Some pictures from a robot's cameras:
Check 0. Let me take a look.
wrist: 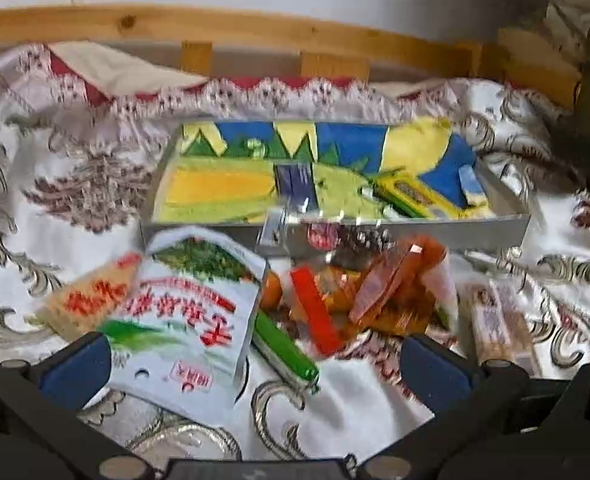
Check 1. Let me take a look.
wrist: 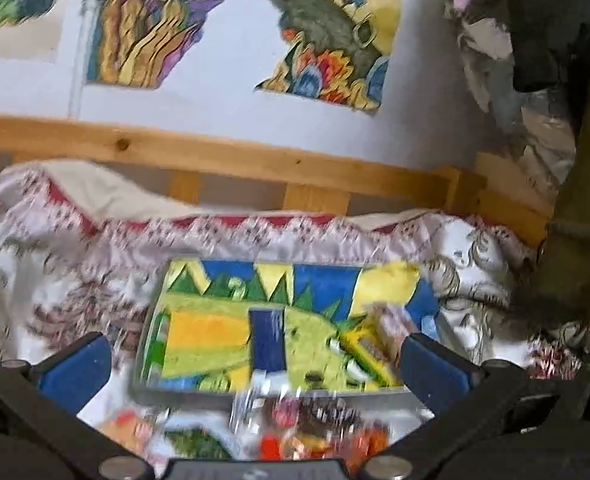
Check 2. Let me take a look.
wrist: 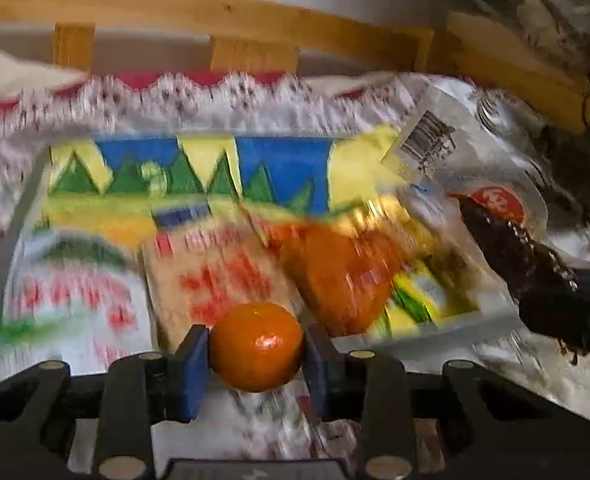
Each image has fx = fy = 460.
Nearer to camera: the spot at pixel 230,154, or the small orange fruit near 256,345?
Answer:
the small orange fruit near 256,345
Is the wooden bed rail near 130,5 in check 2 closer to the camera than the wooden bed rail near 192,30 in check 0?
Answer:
yes
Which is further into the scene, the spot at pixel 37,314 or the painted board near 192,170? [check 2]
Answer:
the painted board near 192,170
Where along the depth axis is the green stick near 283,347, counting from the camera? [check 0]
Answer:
254 millimeters
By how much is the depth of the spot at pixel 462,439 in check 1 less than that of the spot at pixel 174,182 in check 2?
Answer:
304 millimeters
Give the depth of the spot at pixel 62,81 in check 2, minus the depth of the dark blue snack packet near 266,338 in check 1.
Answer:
-137 millimeters
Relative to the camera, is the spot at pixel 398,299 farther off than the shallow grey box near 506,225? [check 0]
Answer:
no
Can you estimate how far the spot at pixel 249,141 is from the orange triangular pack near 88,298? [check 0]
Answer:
336 millimeters
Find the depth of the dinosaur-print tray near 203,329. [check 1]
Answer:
519 millimeters
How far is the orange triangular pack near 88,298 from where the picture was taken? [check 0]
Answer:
268 millimeters
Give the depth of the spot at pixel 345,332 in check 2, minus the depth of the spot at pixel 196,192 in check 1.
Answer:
-465 millimeters
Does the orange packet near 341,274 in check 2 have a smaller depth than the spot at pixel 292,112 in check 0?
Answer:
yes
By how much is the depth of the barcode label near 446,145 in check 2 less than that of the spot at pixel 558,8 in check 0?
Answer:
80 millimeters
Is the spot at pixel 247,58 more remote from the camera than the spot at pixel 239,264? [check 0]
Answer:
yes
